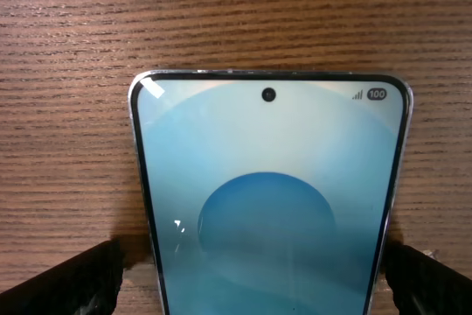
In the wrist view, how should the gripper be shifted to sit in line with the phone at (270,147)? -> right 4 mm, then up 40 mm
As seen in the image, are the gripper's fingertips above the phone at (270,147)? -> no
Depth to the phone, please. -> roughly 80 mm
